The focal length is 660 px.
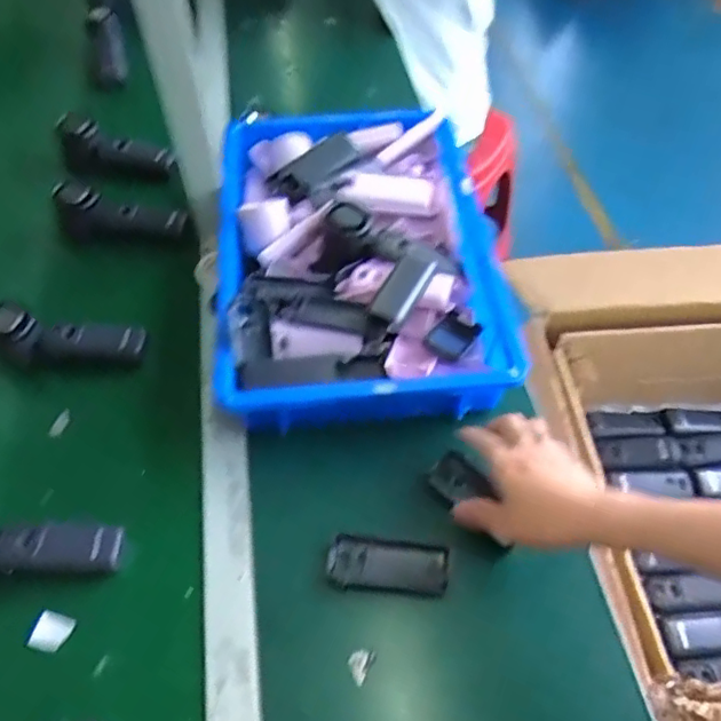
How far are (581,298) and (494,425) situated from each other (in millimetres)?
479

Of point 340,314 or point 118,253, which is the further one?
point 118,253

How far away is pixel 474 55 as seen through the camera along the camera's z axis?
124.6 cm

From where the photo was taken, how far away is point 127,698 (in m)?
0.597

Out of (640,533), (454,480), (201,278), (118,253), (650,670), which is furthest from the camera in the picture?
(118,253)

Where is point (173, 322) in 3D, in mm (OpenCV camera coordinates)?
(-257, -53, 904)

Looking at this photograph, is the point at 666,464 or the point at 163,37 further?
the point at 666,464

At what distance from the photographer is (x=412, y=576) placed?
0.561 m

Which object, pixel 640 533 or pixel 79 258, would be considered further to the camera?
pixel 79 258

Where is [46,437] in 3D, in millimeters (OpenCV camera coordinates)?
(-319, 78, 668)

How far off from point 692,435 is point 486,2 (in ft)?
2.802

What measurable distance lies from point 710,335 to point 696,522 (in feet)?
1.415

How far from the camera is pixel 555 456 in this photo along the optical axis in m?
0.542

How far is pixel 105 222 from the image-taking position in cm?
84.8

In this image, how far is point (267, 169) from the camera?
2.790 feet

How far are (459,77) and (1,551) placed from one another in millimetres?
1075

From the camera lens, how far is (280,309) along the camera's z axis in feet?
2.181

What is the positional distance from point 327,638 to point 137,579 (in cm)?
35.3

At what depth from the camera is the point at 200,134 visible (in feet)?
2.331

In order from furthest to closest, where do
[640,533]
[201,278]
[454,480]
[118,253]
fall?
[118,253], [201,278], [454,480], [640,533]

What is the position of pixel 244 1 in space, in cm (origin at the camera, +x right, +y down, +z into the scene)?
(-23.2, -71.8, 131.6)

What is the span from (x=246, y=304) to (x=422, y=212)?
249mm

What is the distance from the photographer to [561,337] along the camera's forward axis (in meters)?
0.763
